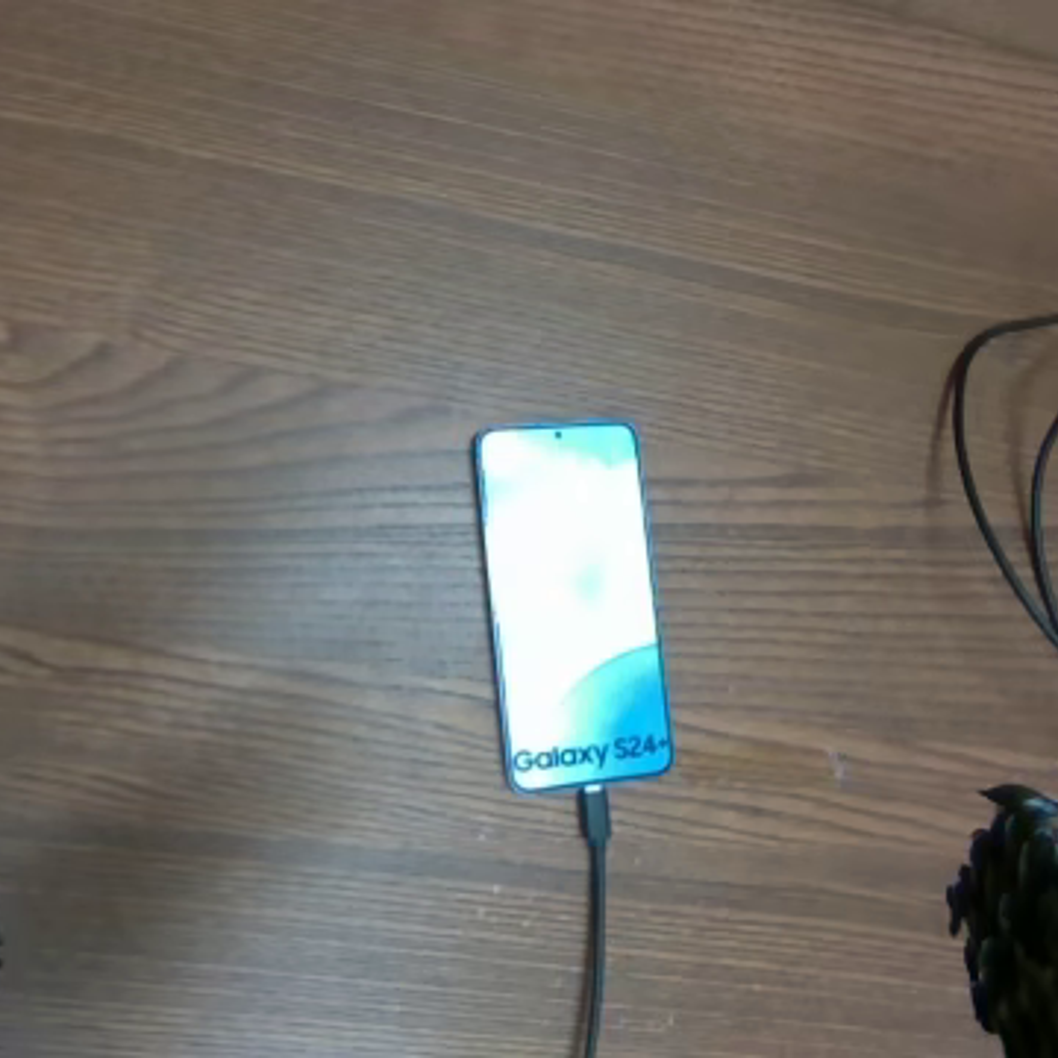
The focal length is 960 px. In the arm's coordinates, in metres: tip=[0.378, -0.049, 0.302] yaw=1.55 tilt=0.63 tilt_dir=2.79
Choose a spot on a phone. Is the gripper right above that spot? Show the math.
Phone: at (559, 468)
Going straight down, the gripper lands at: (272, 713)
Gap right in the image ~ 0.120 m
Gap up in the image ~ 0.107 m
Image right, in the arm's axes = (cos(yaw), sin(yaw)) = (cos(1.55), sin(1.55)) = (0.021, 1.000)
Image up, in the arm's axes = (-sin(yaw), cos(yaw)) = (-1.000, 0.021)
Move = gap right * image right + gap up * image up = 0.120 * (0.021, 1.000) + 0.107 * (-1.000, 0.021) = (-0.104, 0.122) m
New position = tip + move = (0.378, -0.049) + (-0.104, 0.122) = (0.274, 0.073) m
Length of the move = sqrt((-0.104)**2 + 0.122**2) = 0.160 m
Lined up (within 0.02 m)? 0.160 >= 0.02, so no
